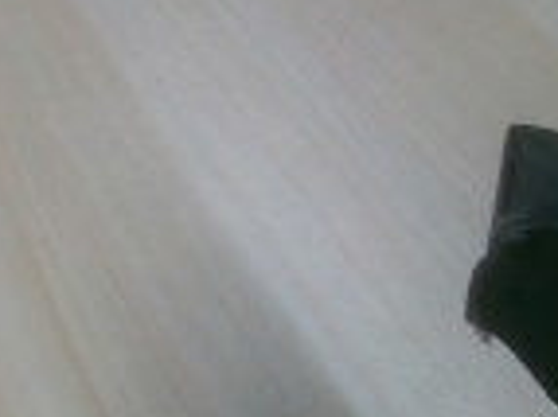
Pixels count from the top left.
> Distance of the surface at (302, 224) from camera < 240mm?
yes
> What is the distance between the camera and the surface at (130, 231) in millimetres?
From the lens, the surface at (130, 231) is about 166mm away.
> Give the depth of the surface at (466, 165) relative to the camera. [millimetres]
The camera depth at the surface at (466, 165) is 175mm.
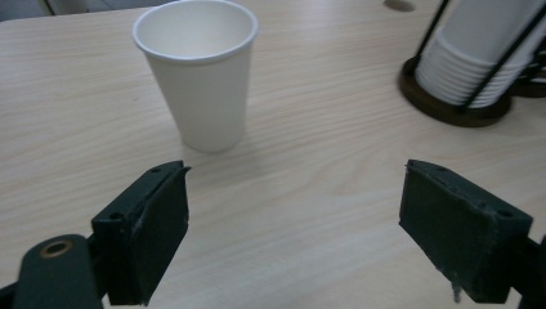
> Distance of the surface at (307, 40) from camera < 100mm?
no
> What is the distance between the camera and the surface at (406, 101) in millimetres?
From the lens, the surface at (406, 101) is about 276mm away.
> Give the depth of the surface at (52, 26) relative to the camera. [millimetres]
The camera depth at the surface at (52, 26) is 341mm.
